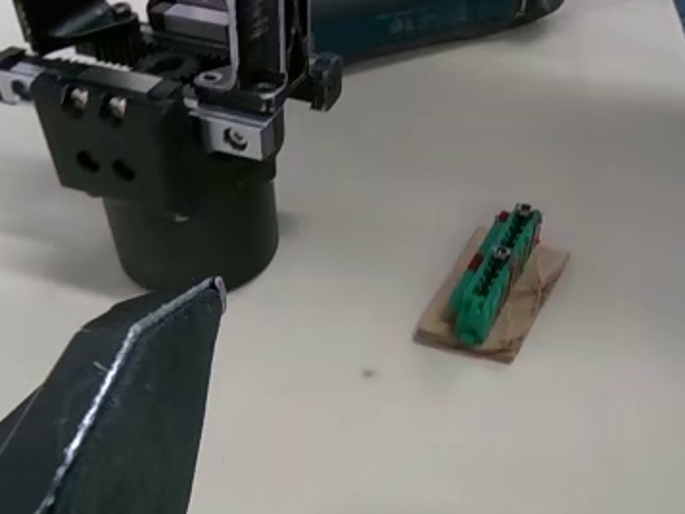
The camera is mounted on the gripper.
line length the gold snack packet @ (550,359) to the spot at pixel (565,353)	Not visible.
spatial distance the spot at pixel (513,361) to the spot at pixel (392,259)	5.1 centimeters.
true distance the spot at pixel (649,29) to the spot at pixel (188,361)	32.4 centimeters.
